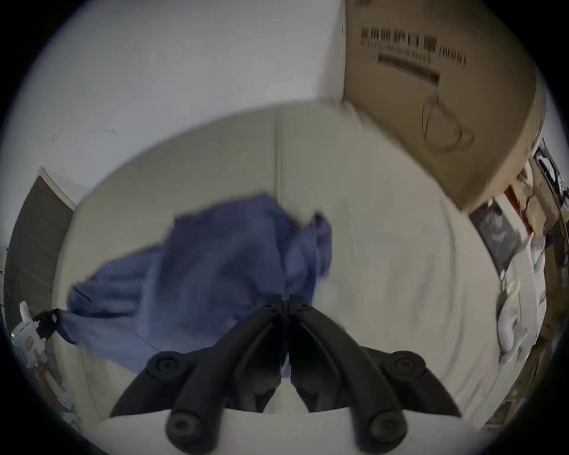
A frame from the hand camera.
Q1. The point at <167, 264> is how far from the camera?
(A) 19 cm (B) 9 cm (C) 79 cm (D) 39 cm
A1. A

Q2. Looking at this photo, is the point at <299, 323> or the point at <233, 217> farther from where the picture was taken?
(A) the point at <233, 217> (B) the point at <299, 323>
A2. A

Q3. Between the point at <364, 306> and the point at <263, 184>, how much farther out is the latter?
(A) 11 cm (B) 19 cm
A3. A

Q4. Which of the two, the point at <294, 229> or the point at <152, 200>, is further from the camera?
(A) the point at <152, 200> (B) the point at <294, 229>
A4. A

